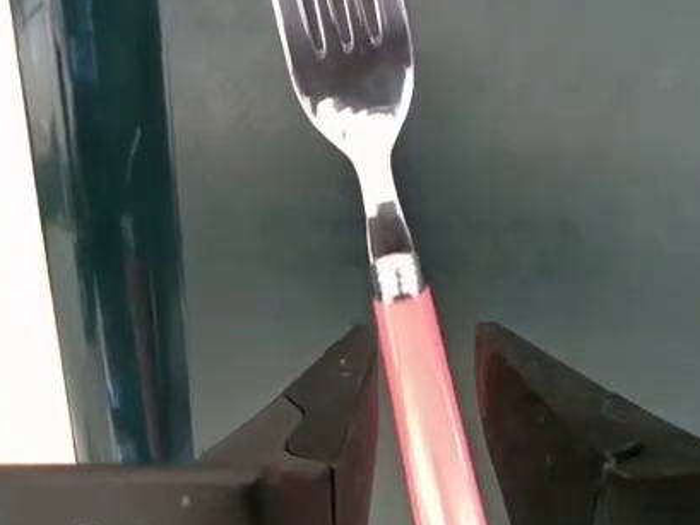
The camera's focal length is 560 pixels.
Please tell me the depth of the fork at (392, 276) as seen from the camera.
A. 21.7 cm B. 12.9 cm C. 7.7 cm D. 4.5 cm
B. 12.9 cm

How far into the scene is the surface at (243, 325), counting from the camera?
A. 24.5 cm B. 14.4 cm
B. 14.4 cm

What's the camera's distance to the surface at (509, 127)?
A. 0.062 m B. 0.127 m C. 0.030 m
B. 0.127 m

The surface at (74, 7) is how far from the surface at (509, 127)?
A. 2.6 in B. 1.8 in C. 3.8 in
C. 3.8 in

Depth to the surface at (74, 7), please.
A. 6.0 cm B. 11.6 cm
B. 11.6 cm

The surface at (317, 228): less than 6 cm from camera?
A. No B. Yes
A. No

